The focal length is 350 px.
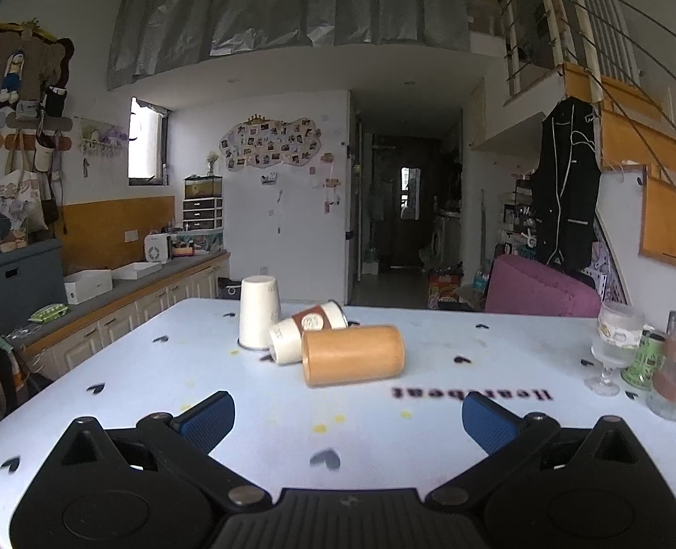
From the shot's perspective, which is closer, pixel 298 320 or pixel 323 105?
pixel 298 320

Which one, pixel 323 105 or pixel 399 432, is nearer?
pixel 399 432

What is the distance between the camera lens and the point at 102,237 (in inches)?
81.82

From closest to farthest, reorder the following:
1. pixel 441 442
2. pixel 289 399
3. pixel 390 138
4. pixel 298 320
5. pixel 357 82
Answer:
pixel 441 442
pixel 289 399
pixel 298 320
pixel 357 82
pixel 390 138

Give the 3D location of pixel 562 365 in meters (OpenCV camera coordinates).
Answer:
(0.364, 0.137, 0.457)

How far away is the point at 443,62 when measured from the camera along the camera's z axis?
6.240ft

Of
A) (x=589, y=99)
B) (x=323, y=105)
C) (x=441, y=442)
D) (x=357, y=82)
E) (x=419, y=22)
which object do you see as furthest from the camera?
(x=323, y=105)

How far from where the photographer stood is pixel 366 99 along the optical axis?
9.617 feet

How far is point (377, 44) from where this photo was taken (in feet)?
5.577

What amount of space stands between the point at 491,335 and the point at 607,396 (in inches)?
10.12

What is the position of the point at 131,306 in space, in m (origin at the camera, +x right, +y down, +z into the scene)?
(-1.187, 0.150, 1.725)

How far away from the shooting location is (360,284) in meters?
3.917

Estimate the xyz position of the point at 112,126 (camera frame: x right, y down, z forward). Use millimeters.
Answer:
(-1698, -1177, 2030)

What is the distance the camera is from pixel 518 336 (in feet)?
1.902

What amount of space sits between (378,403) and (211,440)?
0.992 feet

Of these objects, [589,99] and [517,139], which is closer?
[589,99]

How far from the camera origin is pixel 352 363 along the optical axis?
0.402 m

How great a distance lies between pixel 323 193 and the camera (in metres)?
2.905

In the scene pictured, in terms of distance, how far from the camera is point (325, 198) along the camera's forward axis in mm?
2909

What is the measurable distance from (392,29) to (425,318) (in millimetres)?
1831

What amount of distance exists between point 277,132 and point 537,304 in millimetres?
2548

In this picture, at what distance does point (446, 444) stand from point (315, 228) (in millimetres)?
2739

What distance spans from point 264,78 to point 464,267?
231.8 centimetres
